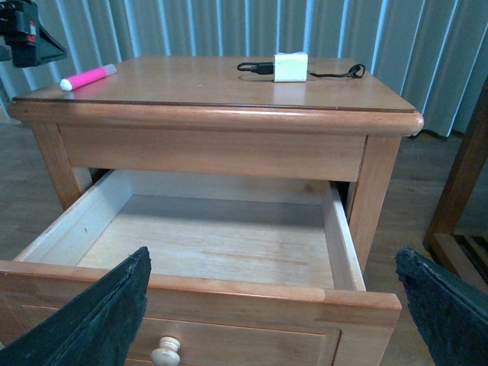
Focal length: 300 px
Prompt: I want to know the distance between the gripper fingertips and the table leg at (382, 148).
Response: Approx. 0.301 metres.

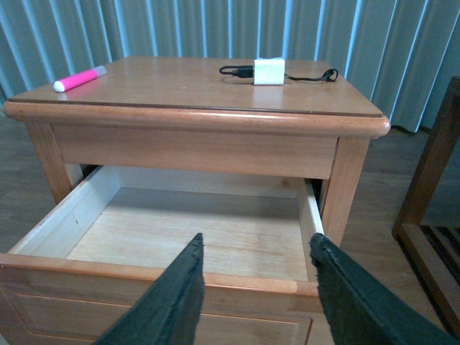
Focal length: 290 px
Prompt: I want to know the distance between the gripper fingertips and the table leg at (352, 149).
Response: Approx. 0.303 metres.

